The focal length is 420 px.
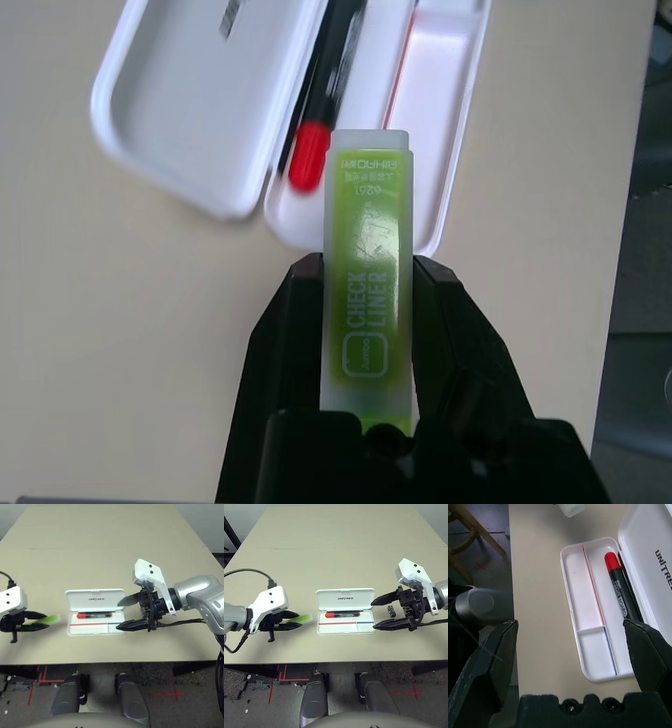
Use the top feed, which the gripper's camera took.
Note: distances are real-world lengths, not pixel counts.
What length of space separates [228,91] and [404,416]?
15.6cm

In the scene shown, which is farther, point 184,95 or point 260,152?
point 260,152

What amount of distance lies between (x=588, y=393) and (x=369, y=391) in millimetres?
128

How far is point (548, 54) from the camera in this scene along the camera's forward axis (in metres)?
0.217

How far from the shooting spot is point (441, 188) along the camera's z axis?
0.208 metres

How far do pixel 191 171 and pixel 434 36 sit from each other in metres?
0.153

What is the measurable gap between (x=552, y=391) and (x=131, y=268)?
0.704 feet

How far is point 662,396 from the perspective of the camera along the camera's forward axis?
295mm

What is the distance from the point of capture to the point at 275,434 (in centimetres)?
6.0

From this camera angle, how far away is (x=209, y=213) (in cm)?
21.9

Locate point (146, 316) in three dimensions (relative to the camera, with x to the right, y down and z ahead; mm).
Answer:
(-98, 32, 213)

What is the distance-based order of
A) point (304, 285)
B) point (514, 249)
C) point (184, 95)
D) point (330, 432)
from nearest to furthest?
point (330, 432), point (304, 285), point (184, 95), point (514, 249)

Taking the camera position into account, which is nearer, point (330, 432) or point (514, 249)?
point (330, 432)

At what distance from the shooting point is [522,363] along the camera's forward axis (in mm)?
184

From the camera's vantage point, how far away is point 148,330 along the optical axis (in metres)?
0.211

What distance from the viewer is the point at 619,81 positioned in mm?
208

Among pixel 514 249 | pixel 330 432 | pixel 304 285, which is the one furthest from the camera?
pixel 514 249

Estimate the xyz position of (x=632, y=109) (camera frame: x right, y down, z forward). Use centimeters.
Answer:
(14.8, -7.2, 20.3)

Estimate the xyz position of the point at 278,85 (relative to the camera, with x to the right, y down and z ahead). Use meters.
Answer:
(-0.030, -0.088, 0.216)

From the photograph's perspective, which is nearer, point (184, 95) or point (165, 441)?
point (184, 95)

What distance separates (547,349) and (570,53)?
15.4 cm

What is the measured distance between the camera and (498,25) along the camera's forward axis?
22.5cm

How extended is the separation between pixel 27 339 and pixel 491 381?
24.3 centimetres
